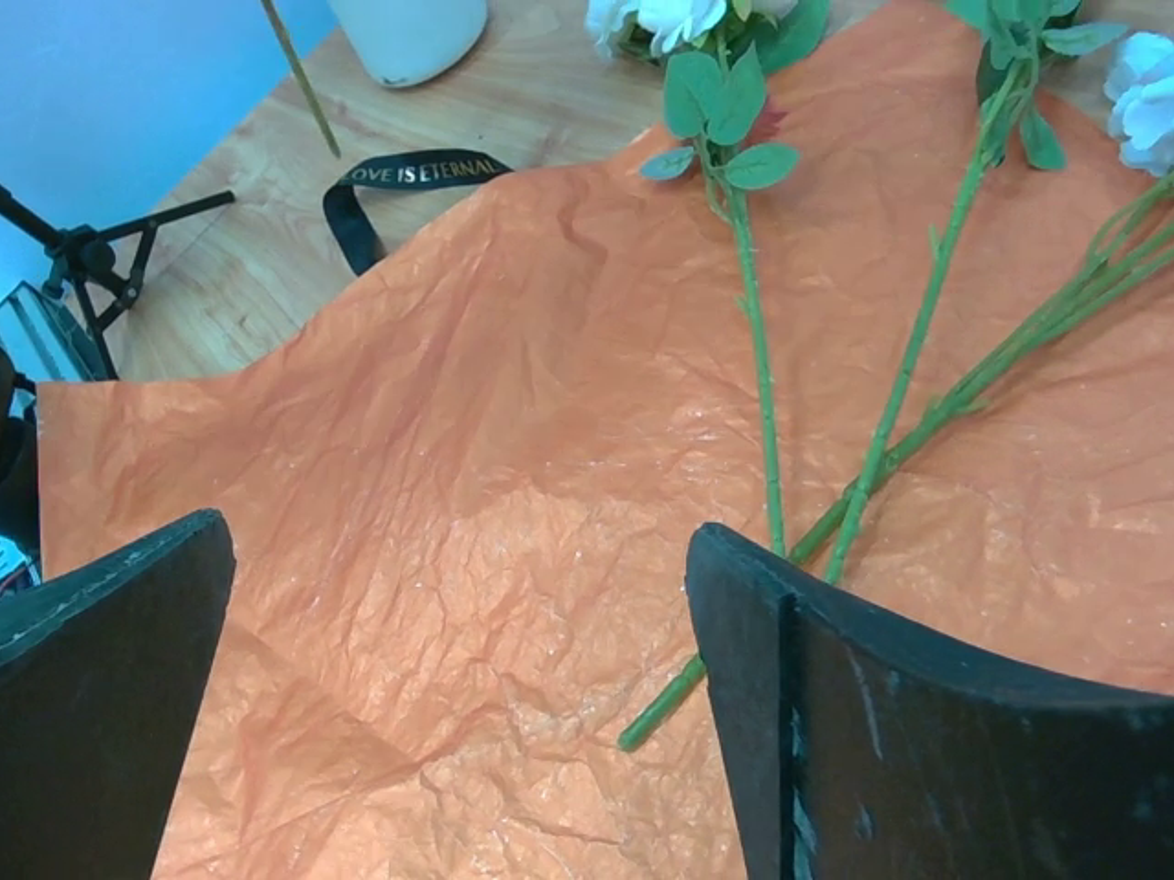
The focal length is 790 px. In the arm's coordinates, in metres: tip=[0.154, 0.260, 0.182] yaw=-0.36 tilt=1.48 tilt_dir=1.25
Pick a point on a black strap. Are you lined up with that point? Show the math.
Black strap: at (433, 169)
Going straight down, the gripper lands at: (673, 730)
Offset right in the image ≈ -0.102 m
Offset up in the image ≈ 0.342 m
Image right, in the arm's axes = (cos(yaw), sin(yaw)) = (cos(-0.36), sin(-0.36)) = (0.936, -0.352)
Image up, in the arm's axes = (-sin(yaw), cos(yaw)) = (0.352, 0.936)
Move = offset right × image right + offset up × image up = -0.102 × (0.936, -0.352) + 0.342 × (0.352, 0.936) = (0.025, 0.356) m
New position = tip + move = (0.154, 0.260) + (0.025, 0.356) = (0.179, 0.616) m
Distance to move = √(0.025² + 0.356²) = 0.357 m
Lined up (within 0.02 m)? 0.357 ≥ 0.02, so no
